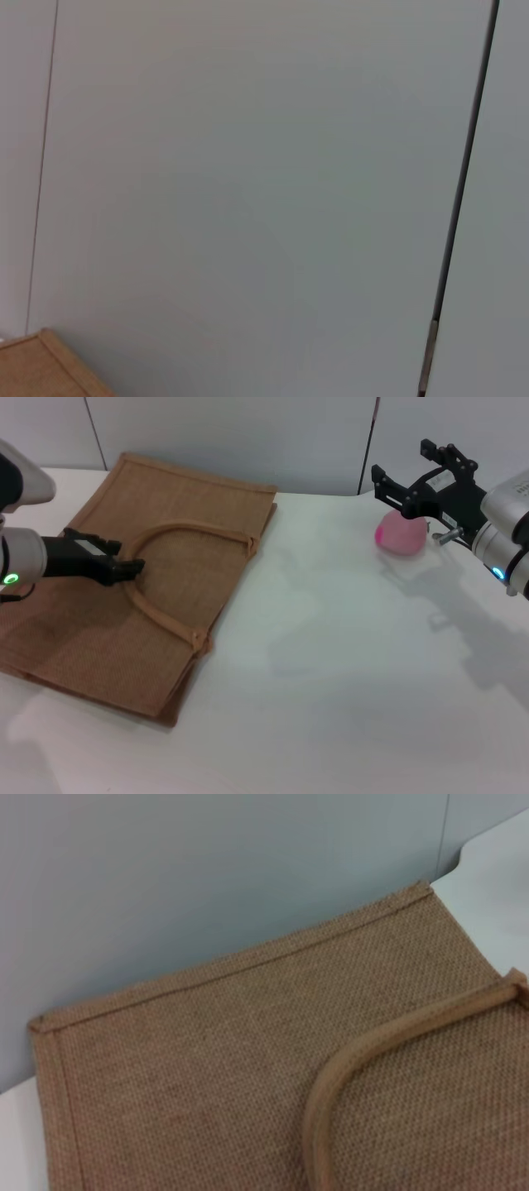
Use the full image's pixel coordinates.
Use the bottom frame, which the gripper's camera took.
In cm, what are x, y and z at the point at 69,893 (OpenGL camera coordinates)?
(-10.4, 5.6, -27.9)

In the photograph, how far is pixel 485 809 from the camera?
0.464 metres

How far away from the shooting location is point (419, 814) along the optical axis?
41.0cm

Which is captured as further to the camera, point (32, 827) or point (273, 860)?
point (273, 860)

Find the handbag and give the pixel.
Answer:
(191,1083)

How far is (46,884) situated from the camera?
270 mm

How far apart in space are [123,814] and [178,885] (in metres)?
0.055

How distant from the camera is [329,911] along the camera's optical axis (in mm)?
402

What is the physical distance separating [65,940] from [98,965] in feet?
0.094

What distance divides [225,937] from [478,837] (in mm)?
275

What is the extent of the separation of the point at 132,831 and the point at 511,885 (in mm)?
303

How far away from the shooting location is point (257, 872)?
340 mm

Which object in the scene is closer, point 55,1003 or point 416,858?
point 55,1003

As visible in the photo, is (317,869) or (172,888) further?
(317,869)

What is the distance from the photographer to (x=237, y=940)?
0.365 metres

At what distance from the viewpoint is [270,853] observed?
0.338 metres

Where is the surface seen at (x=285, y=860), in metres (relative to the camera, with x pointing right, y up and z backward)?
(0.018, 0.093, -0.348)

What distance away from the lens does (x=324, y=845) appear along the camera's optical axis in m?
0.361
